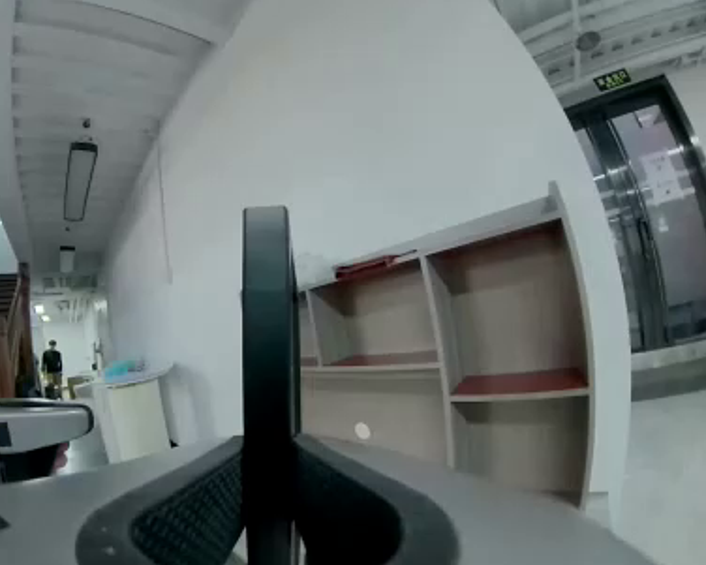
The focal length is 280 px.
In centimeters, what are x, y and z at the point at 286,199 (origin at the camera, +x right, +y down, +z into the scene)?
(-22.6, -29.7, 97.1)

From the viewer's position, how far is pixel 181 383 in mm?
1569

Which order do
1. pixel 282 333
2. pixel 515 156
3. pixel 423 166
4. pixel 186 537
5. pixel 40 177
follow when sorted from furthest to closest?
pixel 40 177 > pixel 423 166 > pixel 515 156 > pixel 282 333 > pixel 186 537

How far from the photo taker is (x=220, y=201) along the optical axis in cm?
121.5

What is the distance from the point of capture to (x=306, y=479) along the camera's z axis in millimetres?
87

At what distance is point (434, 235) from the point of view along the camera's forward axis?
27.20 inches

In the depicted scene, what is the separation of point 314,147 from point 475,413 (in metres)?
0.885

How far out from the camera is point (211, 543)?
63 mm

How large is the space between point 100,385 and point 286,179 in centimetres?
137.8

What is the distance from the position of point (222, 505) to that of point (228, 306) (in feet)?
4.092

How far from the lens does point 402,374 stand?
743mm

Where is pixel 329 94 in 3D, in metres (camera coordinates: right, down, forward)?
(-0.047, -0.610, 0.846)

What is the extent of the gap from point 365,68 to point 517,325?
79.6 centimetres

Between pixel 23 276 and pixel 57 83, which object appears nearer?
pixel 57 83

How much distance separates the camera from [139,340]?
2.106 metres

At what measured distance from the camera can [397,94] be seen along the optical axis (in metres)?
0.725

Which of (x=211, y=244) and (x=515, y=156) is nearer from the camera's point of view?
(x=515, y=156)

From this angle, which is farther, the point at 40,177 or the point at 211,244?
the point at 40,177

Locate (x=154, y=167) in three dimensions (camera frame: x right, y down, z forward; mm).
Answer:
(-1482, -942, 1773)

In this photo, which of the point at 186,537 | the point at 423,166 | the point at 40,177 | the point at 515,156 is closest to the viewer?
the point at 186,537

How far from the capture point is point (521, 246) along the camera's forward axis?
59.4 cm

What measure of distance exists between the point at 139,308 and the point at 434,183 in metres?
2.517

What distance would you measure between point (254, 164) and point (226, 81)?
59.2 centimetres
